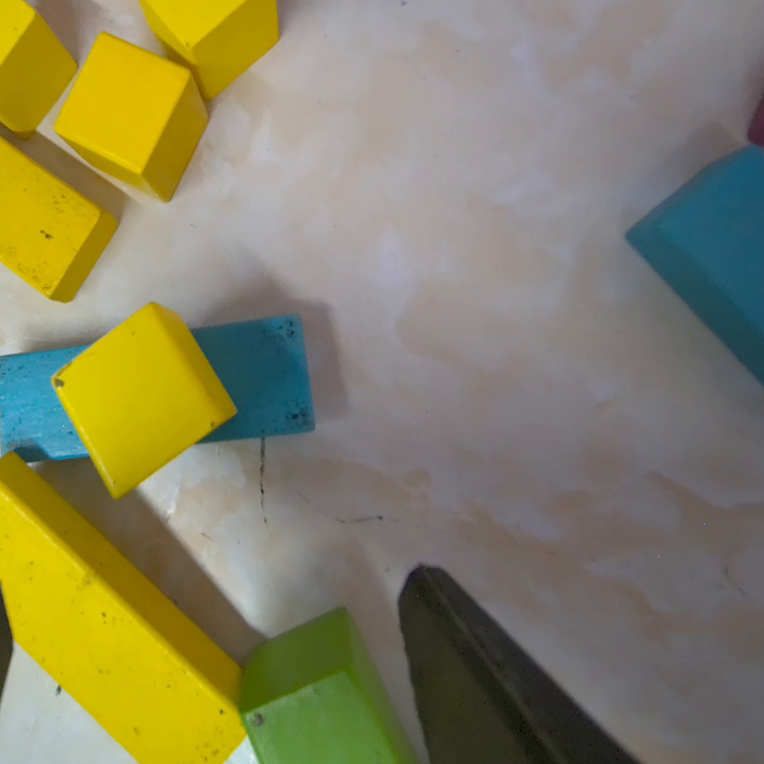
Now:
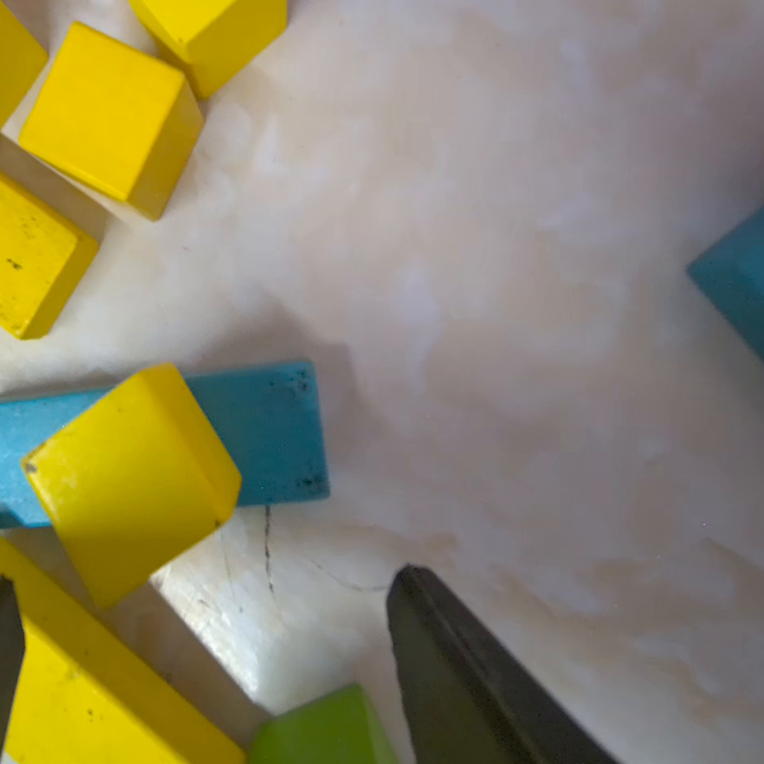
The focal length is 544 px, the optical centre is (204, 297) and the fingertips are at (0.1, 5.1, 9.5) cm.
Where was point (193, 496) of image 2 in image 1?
[191, 404]
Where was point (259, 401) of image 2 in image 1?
[252, 346]
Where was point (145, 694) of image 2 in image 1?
[153, 607]
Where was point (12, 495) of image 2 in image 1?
[40, 430]
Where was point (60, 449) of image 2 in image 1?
[82, 366]
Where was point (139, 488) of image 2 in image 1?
[148, 399]
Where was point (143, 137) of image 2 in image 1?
[156, 122]
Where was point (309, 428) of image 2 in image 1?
[296, 370]
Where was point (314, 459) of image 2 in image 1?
[301, 398]
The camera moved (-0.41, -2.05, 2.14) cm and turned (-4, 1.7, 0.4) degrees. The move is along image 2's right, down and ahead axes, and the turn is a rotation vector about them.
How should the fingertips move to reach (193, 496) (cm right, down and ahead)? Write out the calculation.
Match in image 1: (191, 404)
Lens distortion: small
Without the rotation = (191, 404) rotated by (4, -1.7, -0.4) degrees = (176, 365)
Shift in y = 365 - 496 = -131 px
Pixels from centre = 365 - 297 = 68 px
Depth = (focal length · move down - pixels from centre · move ahead) / shift = (544 · (-2.05) - 68 · 2.14) / (-131) = (-1115.2 - 145.52) / (-131) = -1260.72 / (-131) = 9.6 cm
Right of the camera ≈ -0.2 cm
Down from the camera ≈ 3.3 cm
From the fingertips = (right, down, depth) - fingertips = (-0.2, 3.3, 9.6) - (0.1, 5.1, 9.5) = (-0.3, -1.8, 0.1) cm
Between the fingers? maybe
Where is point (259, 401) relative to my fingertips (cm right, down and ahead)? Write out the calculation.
Match in image 1: (252, 346)
Lens distortion: small
Without the rotation = (252, 346) rotated by (4, -1.7, -0.4) degrees = (236, 308)
Shift in y = 308 - 401 = -93 px
Pixels from centre = 308 - 297 = 11 px
Depth = (focal length · move down - pixels from centre · move ahead) / shift = (544 · (-2.05) - 11 · 2.14) / (-93) = (-1115.2 - 23.54) / (-93) = -1138.74 / (-93) = 12.2 cm
Right of the camera ≈ 1.2 cm
Down from the camera ≈ 2.2 cm
From the fingertips = (right, down, depth) - fingertips = (1.2, 2.2, 12.2) - (0.1, 5.1, 9.5) = (1.1, -2.9, 2.7) cm
Between the fingers? no
